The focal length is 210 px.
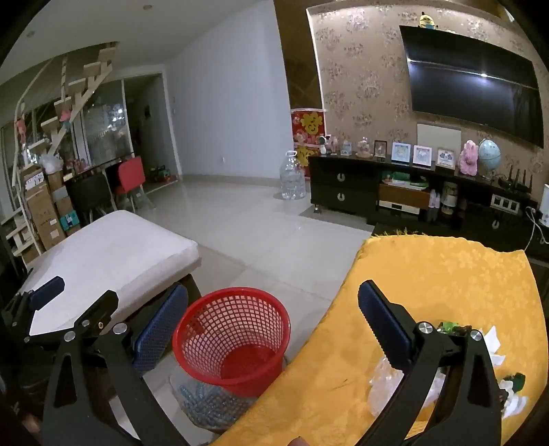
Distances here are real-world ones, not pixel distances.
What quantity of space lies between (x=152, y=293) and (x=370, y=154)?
4.545 ft

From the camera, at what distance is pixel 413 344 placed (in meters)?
0.058

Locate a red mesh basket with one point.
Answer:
[233, 336]

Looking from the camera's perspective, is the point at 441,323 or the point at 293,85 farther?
the point at 293,85

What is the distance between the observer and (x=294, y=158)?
1.835m

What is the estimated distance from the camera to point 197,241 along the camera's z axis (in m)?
1.461

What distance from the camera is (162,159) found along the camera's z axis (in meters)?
3.696

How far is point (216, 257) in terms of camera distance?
49.22 inches

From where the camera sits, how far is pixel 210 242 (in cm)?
142.3

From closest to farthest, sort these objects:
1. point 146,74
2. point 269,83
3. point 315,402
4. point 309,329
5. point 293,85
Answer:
point 315,402 < point 309,329 < point 293,85 < point 269,83 < point 146,74

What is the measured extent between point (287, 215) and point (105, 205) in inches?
78.37

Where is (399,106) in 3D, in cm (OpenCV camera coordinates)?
(95.0, -89.7, 119.6)

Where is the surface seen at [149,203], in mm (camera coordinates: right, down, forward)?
(-1532, -280, 2307)

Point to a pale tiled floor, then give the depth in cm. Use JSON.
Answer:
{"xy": [260, 233], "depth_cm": 143.8}

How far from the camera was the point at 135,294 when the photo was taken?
429 mm

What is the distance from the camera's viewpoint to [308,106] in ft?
5.370

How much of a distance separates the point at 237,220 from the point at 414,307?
58.64 inches

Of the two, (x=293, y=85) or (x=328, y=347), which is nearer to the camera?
(x=328, y=347)

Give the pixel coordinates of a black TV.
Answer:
(472, 82)

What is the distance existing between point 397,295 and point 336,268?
2.254ft

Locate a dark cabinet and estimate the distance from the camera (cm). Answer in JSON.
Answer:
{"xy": [347, 192], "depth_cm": 135.3}

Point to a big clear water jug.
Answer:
[292, 178]

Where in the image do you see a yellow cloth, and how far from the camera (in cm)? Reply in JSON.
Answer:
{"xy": [445, 281], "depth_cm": 33.6}
